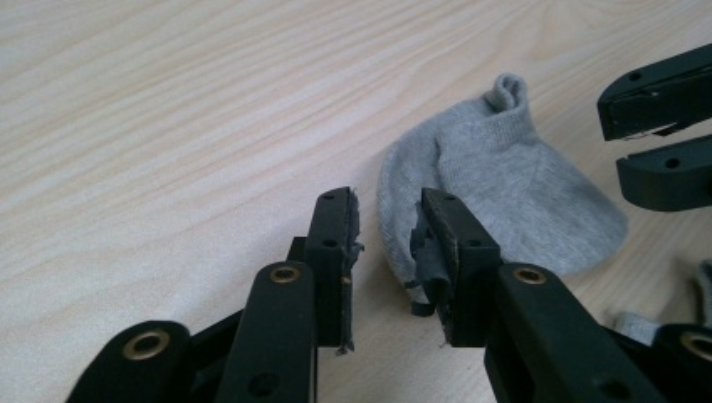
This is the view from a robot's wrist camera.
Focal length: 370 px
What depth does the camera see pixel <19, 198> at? About 0.125 m from the camera.
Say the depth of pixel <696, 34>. Depth: 0.227 m.
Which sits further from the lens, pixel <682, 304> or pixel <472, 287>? Pixel <682, 304> is more distant.
